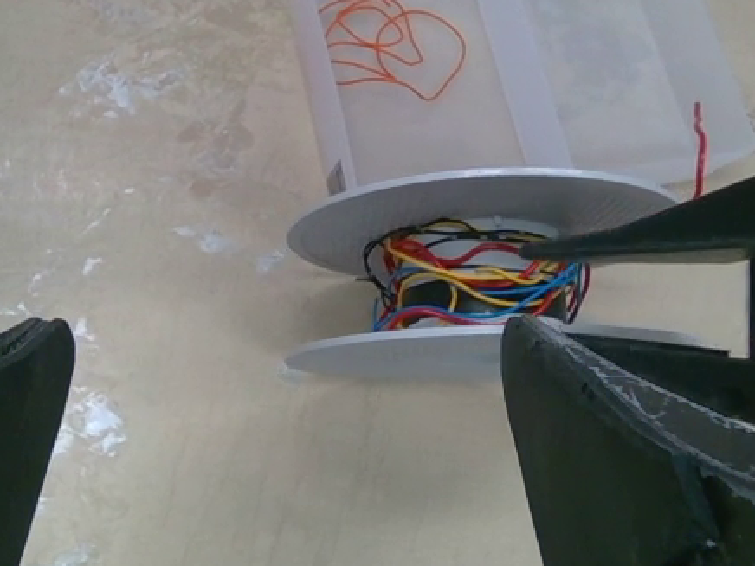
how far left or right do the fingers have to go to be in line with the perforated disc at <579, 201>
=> The arm's lateral step to align the jaws with the perforated disc at <579, 201> is 11.5 centimetres right.
